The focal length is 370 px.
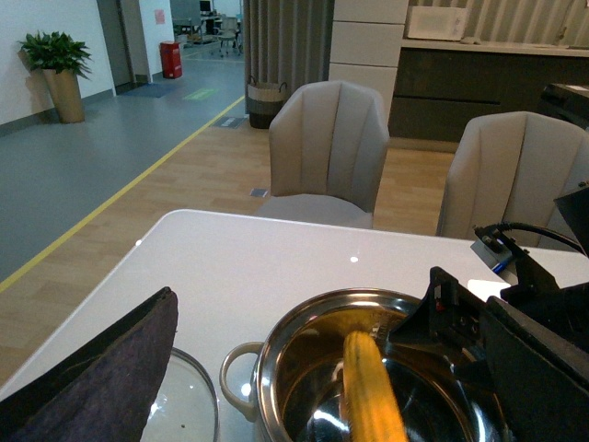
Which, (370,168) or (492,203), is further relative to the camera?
(370,168)

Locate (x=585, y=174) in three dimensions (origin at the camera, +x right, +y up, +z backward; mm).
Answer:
(850, 153, -1060)

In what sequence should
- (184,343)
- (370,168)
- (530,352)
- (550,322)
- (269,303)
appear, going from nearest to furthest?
(530,352)
(550,322)
(184,343)
(269,303)
(370,168)

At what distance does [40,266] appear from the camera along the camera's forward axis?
1777 mm

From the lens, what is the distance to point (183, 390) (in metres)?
0.465

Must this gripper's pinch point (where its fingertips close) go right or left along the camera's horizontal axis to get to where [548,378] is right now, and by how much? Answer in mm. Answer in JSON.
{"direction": "right", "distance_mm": 44}

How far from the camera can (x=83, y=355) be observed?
2.81 inches

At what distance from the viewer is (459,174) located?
108.8 cm

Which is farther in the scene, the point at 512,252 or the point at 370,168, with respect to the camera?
the point at 370,168

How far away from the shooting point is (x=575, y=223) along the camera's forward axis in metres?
0.238

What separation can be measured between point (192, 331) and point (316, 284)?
226mm

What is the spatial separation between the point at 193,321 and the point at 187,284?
0.310 ft

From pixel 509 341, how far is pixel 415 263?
662 mm

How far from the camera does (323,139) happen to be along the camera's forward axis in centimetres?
151.0

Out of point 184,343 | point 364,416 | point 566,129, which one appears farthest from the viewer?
point 566,129

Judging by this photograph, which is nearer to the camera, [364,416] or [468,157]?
[364,416]

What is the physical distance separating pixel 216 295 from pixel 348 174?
101.0 cm

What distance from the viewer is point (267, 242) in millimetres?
771

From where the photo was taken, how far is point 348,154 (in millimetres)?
1485

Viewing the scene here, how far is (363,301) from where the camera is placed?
0.415 m

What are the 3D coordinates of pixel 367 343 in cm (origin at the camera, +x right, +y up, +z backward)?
(7.5, -11.7, -37.1)

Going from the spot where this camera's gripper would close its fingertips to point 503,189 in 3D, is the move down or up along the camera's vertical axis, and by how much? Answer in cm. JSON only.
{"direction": "up", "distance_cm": 14.2}

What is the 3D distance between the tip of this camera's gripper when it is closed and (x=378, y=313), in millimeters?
335

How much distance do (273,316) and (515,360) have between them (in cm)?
52.5

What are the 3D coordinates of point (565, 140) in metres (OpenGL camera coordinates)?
(0.819, 0.261, -1.097)

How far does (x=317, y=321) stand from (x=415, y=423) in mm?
152

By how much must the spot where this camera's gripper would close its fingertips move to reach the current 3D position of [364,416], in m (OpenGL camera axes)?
(0.047, -0.127, -0.185)
